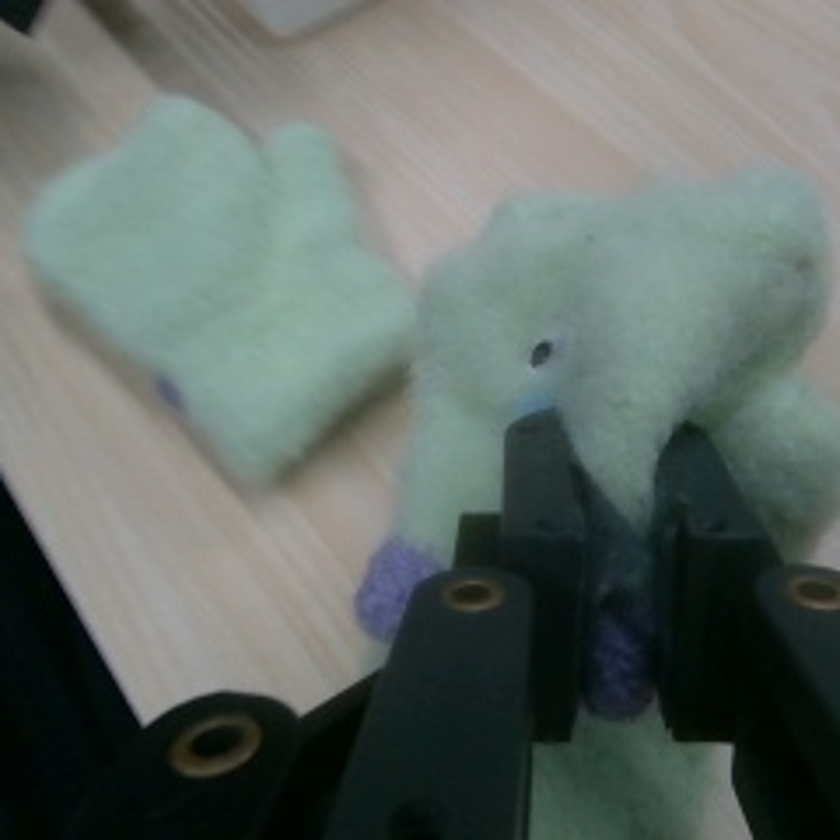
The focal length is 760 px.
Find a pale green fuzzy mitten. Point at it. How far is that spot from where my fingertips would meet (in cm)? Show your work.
Where the fingertips would meet: pixel (587, 464), depth ~ 11.2 cm
Pale green fuzzy mitten: pixel (201, 253), depth ~ 19.4 cm
Ahead = object depth - fingertip depth = 19.4 - 11.2 = 8.2 cm
Right of the fingertips ~ -9.2 cm
Down from the fingertips ~ -4.9 cm
Total distance = sqrt(ahead**2 + right**2 + down**2) = sqrt(8.2**2 + (-9.2)**2 + (-4.9)**2) = 13.3 cm
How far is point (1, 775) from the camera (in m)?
0.240
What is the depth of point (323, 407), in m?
0.178
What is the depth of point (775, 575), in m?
0.073
